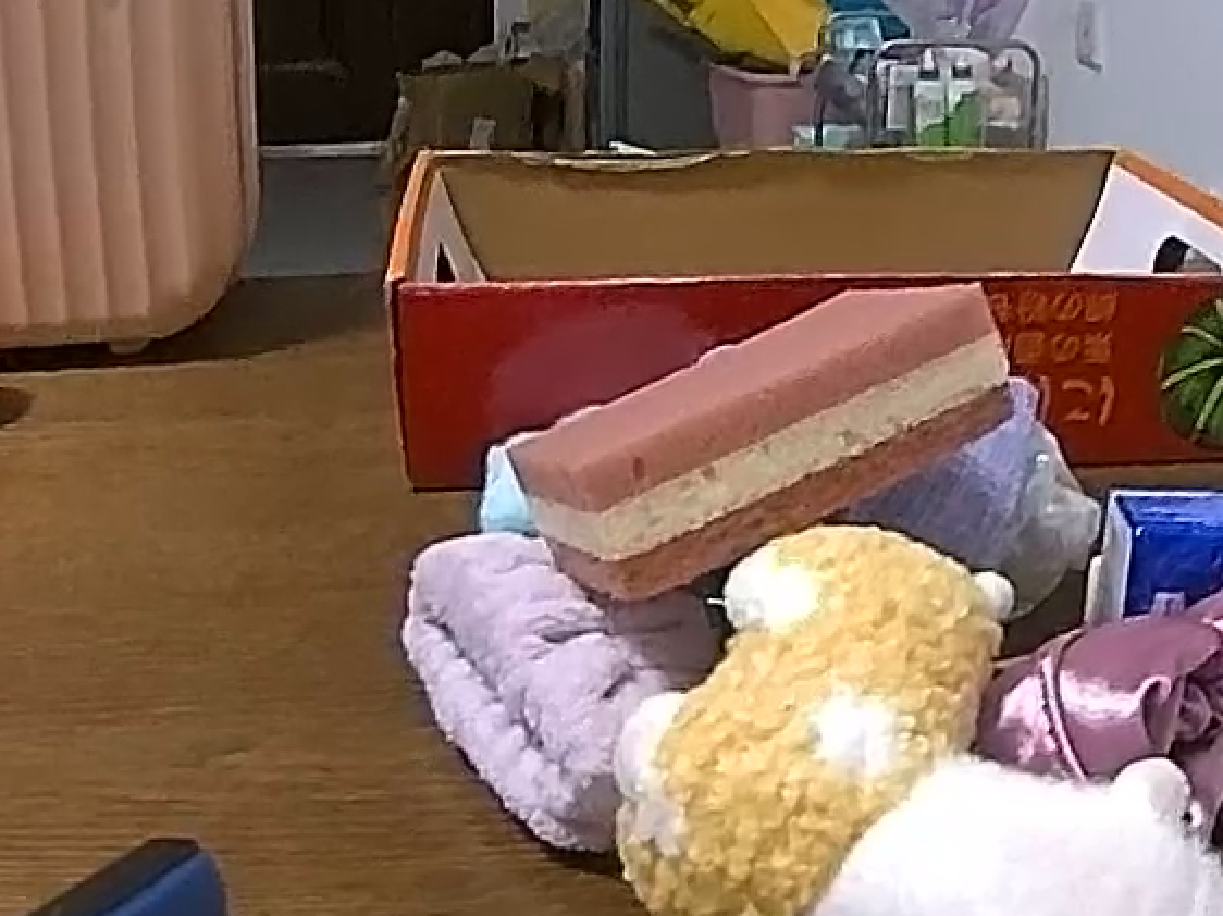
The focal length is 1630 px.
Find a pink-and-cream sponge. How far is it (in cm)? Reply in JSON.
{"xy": [782, 471], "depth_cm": 33.7}
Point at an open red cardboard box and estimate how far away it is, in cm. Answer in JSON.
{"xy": [614, 320], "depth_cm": 51.6}
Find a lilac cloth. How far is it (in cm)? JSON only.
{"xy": [521, 677], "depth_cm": 34.3}
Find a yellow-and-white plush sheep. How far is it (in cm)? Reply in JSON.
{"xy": [912, 819], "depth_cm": 28.0}
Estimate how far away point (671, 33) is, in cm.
305.3
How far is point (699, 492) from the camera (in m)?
0.332
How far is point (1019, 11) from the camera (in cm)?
232.5
